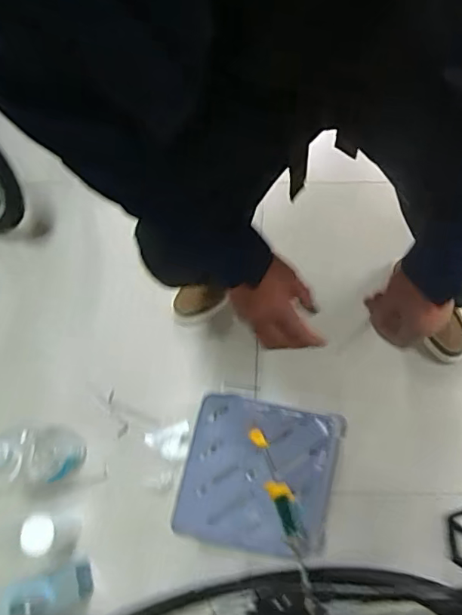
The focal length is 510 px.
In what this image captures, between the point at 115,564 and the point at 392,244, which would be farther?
the point at 392,244

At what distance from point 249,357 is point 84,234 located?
0.524 m

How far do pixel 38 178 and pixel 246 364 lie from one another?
2.300 ft

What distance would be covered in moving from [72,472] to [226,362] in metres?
0.406

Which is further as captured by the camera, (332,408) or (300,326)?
(332,408)

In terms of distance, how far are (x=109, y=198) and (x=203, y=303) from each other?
26.63 inches

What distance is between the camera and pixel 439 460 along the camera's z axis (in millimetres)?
1079

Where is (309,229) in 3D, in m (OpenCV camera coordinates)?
(0.214, -0.203, 1.333)

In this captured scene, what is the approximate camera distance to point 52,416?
121.4 centimetres

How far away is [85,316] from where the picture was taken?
1.313 m

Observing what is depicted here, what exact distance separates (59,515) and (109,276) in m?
0.556

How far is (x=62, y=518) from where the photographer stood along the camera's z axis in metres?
1.157

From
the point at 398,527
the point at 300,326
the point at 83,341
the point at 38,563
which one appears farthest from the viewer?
the point at 83,341

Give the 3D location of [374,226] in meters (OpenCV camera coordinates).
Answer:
(0.378, -0.209, 1.286)

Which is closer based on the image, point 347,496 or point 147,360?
point 347,496

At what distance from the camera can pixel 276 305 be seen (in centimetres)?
59.1

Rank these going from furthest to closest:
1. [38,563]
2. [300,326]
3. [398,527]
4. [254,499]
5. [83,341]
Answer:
[83,341] → [38,563] → [398,527] → [254,499] → [300,326]

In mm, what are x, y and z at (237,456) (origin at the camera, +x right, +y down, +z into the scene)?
(18, 265, 906)

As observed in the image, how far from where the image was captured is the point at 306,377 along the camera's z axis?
119.7cm

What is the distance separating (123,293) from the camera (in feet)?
4.405

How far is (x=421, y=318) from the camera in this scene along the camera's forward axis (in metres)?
0.543

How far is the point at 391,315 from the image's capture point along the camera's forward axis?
58.5 cm

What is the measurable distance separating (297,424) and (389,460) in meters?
0.323
